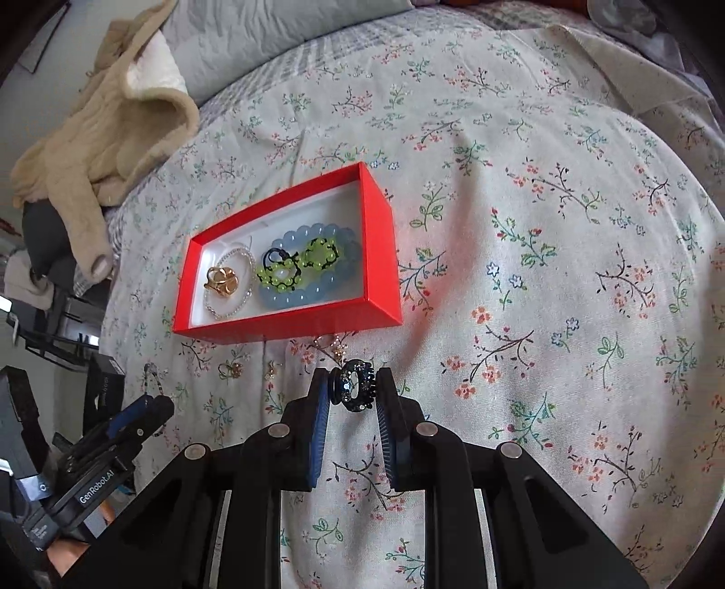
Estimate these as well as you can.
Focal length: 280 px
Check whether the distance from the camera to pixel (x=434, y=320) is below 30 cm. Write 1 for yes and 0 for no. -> 1
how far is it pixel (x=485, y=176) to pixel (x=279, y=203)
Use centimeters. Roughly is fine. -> Estimated: 16 cm.
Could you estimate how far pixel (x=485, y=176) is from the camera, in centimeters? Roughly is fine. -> 18 cm, roughly.
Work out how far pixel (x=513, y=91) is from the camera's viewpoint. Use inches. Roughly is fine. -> That's 9 in.
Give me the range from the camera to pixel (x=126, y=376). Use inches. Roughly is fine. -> Approximately 13 in.
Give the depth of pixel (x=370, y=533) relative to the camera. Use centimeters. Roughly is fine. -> 13 cm or so.
